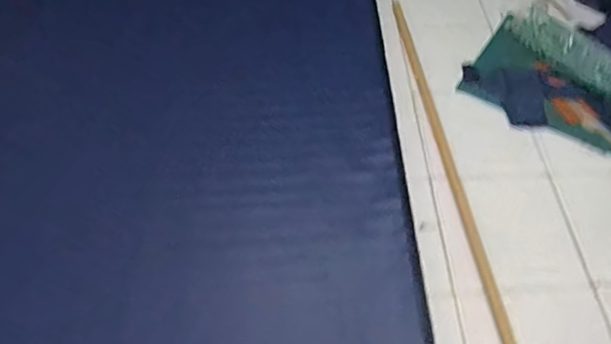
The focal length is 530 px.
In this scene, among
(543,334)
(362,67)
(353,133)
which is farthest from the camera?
(362,67)

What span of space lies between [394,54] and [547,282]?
104.8cm

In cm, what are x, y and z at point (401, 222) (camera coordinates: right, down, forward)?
(29.3, 15.1, 156.8)

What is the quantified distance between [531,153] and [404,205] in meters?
0.494

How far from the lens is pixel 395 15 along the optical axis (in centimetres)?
221.0

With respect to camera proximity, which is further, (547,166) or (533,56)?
(533,56)

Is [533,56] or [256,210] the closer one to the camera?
[256,210]

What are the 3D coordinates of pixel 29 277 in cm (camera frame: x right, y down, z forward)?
(-72.5, 27.9, 151.8)

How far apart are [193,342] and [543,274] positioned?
3.234ft

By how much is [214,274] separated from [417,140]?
77.7 cm

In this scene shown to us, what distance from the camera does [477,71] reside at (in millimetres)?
1963

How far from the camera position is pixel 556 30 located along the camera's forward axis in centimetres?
189.7

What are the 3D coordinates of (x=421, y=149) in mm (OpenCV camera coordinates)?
(393, -78, 1744)

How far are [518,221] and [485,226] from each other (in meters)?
0.102

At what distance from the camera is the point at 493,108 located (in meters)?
1.853

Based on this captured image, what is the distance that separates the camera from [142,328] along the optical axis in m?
1.522

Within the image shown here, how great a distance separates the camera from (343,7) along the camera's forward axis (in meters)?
2.220

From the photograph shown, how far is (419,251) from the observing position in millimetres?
1471

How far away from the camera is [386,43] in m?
2.072

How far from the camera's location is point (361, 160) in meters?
1.723

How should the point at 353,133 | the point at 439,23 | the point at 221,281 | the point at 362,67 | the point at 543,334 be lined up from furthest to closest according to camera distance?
1. the point at 439,23
2. the point at 362,67
3. the point at 353,133
4. the point at 221,281
5. the point at 543,334

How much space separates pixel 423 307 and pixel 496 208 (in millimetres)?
411
